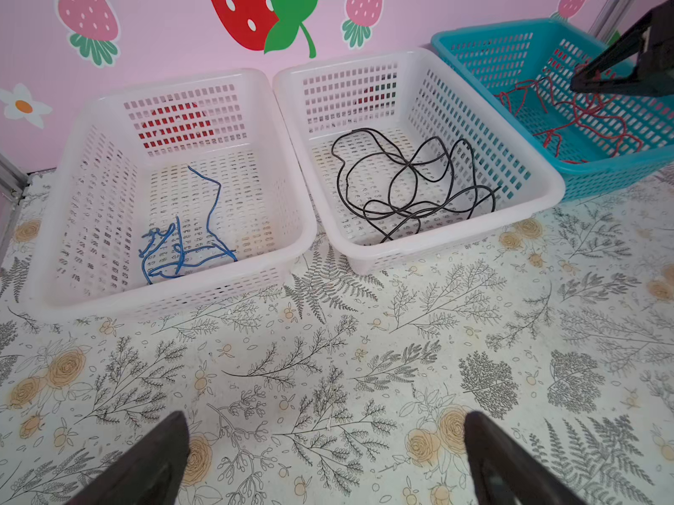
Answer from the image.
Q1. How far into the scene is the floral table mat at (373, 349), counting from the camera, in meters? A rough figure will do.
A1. Estimated at 0.32 m.

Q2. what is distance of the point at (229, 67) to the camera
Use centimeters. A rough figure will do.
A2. Roughly 45 cm from the viewpoint.

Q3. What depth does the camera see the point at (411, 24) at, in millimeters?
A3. The camera is 508 mm from the point at (411, 24).

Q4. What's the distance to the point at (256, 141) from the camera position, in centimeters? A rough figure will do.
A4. Maybe 49 cm.

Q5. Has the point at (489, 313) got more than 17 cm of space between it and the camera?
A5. yes

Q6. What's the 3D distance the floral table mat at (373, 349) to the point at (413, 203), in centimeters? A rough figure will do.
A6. Roughly 22 cm in a straight line.

